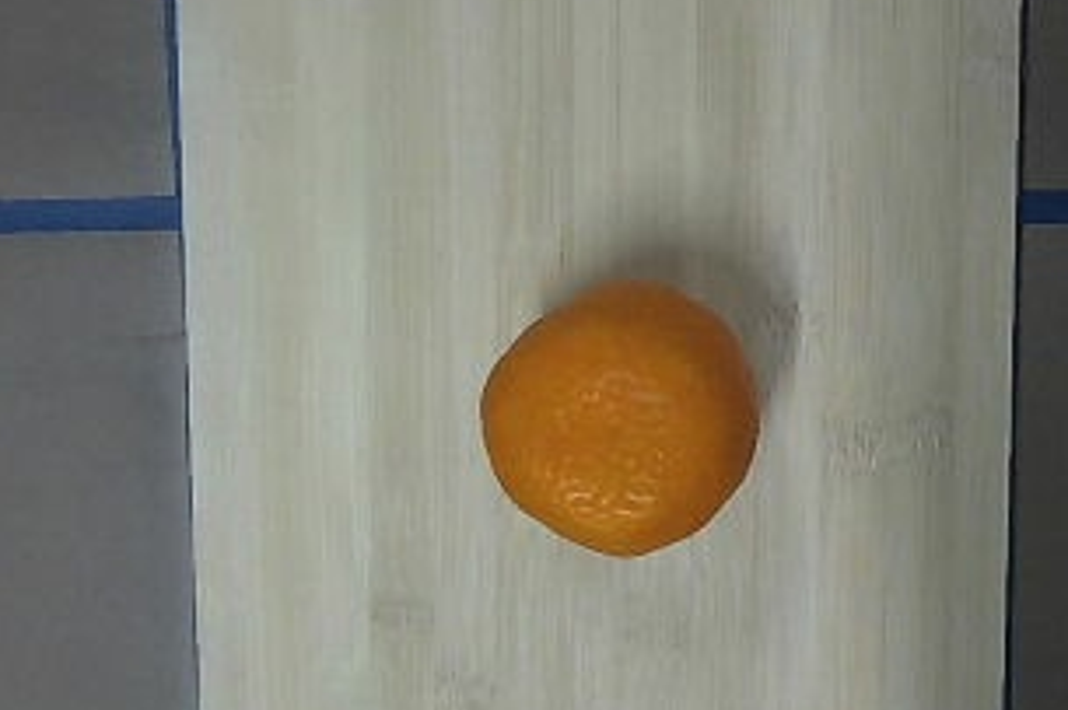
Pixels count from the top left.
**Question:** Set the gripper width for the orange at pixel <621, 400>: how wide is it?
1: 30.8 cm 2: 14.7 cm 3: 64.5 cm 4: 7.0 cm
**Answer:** 4

